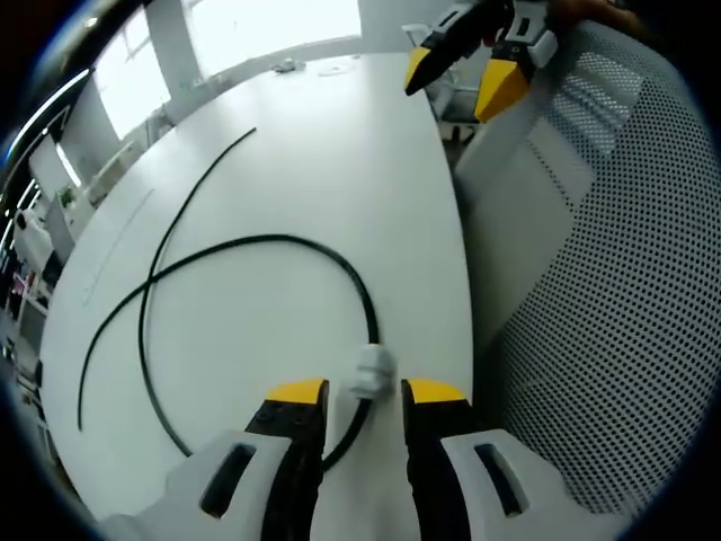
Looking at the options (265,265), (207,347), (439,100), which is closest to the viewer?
(207,347)

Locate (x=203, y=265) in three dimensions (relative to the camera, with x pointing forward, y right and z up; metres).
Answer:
(0.198, -0.159, 0.006)

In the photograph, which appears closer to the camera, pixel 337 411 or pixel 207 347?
pixel 337 411

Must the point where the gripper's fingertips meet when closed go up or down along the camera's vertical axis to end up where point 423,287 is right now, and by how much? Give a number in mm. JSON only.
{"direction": "up", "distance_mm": 47}

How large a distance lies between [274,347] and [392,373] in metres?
0.081

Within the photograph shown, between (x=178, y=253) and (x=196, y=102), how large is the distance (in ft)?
5.032

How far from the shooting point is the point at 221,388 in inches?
5.26

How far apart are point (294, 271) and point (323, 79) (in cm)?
81.6

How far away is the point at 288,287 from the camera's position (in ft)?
0.573

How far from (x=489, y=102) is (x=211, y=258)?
26.3 centimetres

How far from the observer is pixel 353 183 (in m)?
0.237

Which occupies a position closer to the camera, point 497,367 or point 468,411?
point 468,411

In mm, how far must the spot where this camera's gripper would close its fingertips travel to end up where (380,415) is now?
27

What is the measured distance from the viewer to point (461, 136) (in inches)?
52.23

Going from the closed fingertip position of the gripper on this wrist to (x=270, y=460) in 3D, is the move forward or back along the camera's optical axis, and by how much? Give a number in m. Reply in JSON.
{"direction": "back", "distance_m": 0.072}

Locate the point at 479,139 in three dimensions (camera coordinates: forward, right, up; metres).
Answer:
(0.191, 0.115, 0.132)

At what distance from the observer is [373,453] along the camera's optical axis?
0.353 ft

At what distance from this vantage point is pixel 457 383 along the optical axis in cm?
12.5

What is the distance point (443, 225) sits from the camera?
7.61 inches

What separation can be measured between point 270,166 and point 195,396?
28.3 centimetres

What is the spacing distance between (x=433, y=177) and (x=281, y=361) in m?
0.223

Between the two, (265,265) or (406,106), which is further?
(406,106)

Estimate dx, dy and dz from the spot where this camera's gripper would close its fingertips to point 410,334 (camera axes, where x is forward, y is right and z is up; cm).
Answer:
(3.1, 2.6, 1.9)

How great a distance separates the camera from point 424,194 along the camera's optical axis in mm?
218

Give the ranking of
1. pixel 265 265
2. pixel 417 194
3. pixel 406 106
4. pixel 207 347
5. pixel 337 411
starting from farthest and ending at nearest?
pixel 406 106 → pixel 417 194 → pixel 265 265 → pixel 207 347 → pixel 337 411

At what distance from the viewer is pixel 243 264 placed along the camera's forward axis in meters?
0.192

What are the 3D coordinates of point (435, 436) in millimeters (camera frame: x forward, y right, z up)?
(62, 24, -54)
